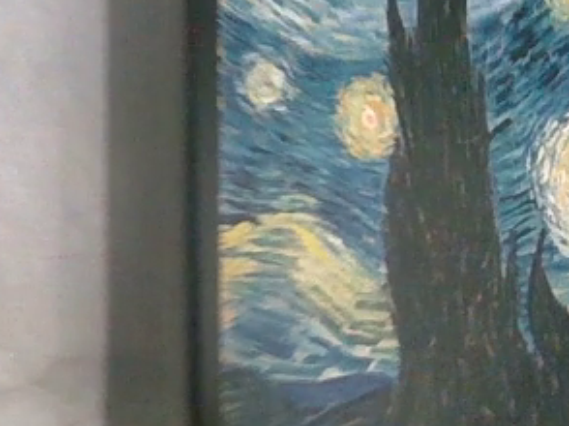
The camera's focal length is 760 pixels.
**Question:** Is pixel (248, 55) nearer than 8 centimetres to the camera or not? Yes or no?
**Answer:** no

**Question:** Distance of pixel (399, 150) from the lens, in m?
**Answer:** 0.148 metres from the camera.

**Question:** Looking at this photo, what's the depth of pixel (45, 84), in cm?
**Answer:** Roughly 20.5 centimetres from the viewpoint.

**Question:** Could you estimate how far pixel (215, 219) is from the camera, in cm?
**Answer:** It's about 13.1 centimetres away.

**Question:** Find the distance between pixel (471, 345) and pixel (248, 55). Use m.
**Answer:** That's roughly 0.069 metres.

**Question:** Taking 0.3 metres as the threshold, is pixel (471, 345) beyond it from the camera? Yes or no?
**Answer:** no

